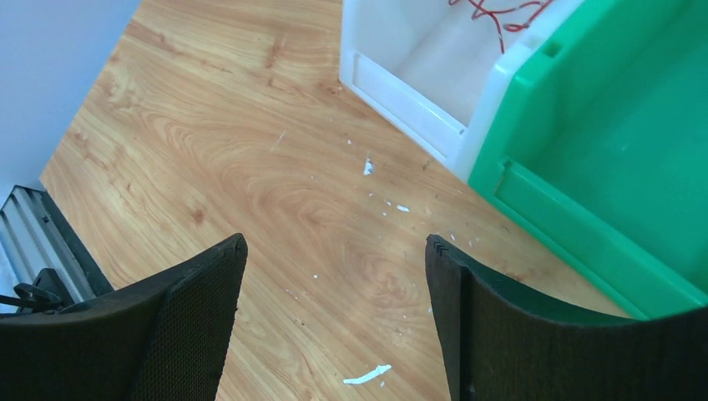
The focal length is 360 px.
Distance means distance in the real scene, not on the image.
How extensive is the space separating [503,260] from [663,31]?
14.9cm

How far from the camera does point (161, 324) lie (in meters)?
0.082

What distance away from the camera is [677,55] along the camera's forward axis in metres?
0.187

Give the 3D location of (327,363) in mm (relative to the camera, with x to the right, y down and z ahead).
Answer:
(-15, 108, 234)

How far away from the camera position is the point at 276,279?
0.271 meters

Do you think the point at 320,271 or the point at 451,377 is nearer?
the point at 451,377

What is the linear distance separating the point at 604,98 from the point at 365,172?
0.490 feet

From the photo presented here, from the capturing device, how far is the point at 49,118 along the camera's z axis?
0.528 meters

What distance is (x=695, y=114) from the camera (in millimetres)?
178

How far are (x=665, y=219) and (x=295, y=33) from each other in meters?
0.312

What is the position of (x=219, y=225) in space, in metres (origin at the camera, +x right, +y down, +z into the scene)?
(-0.115, 0.024, 0.315)

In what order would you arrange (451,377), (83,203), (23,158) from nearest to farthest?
1. (451,377)
2. (83,203)
3. (23,158)

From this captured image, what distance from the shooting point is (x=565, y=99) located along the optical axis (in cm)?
16.9

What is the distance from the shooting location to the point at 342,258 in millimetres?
250

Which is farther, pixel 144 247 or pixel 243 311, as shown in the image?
pixel 144 247

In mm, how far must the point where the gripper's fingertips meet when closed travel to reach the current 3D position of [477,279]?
67

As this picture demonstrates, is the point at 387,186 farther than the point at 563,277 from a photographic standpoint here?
Yes

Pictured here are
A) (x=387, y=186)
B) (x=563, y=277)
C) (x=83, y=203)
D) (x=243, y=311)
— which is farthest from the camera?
(x=83, y=203)

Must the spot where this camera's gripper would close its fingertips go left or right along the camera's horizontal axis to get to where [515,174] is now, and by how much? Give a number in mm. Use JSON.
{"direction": "right", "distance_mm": 83}

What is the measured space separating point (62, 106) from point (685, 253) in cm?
71.1

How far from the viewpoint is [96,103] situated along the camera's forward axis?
0.495 meters

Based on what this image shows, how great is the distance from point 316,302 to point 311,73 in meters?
0.193

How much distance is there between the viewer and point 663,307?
0.136 metres

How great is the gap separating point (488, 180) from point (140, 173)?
37.3cm

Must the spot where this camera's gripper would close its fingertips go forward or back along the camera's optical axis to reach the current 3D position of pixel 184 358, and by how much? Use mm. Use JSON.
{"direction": "back", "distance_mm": 55}

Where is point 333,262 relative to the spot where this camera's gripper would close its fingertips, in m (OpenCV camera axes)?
(-0.006, 0.026, 0.104)

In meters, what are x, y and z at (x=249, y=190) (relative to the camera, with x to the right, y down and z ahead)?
(-0.088, -0.006, 0.310)
